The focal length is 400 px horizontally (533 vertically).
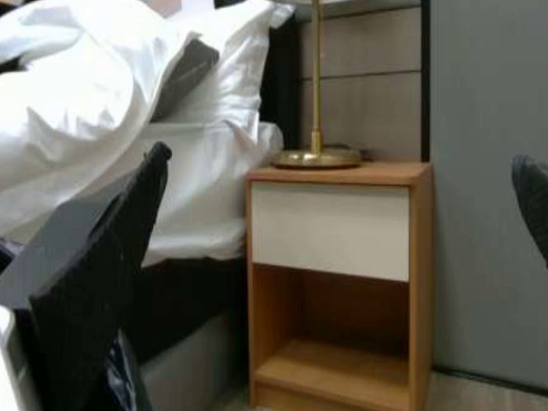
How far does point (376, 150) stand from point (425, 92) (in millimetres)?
174

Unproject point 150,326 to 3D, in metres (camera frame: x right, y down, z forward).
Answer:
(-0.229, 0.166, 0.772)

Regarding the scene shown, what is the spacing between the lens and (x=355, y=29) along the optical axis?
3.517 ft

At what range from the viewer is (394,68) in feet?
3.37

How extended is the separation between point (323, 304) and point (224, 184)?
462mm

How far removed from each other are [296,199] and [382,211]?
18.9 cm

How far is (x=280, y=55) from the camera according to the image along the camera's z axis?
3.800 feet

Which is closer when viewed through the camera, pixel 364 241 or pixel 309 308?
pixel 364 241

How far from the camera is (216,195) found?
2.844 ft

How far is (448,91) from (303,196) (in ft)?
1.42

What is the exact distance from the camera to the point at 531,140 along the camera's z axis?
86.1 centimetres

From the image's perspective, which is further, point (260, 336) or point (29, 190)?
point (260, 336)

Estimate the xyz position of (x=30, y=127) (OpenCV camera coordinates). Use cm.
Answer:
(-30.0, -7.3, 51.6)

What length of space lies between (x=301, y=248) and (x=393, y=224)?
20.6 cm

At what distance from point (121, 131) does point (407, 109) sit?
0.70m

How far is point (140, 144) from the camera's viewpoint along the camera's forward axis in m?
0.72

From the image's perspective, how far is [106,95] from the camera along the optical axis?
0.65 metres

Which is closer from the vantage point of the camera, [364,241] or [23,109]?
[23,109]

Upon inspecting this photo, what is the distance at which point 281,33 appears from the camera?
115.0cm

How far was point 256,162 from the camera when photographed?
0.99 metres

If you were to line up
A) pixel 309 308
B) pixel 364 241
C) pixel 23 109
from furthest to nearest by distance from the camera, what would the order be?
pixel 309 308
pixel 364 241
pixel 23 109

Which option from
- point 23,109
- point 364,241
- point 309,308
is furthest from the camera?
point 309,308

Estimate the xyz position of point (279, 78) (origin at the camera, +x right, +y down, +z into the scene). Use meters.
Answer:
(0.015, -0.280, 1.167)
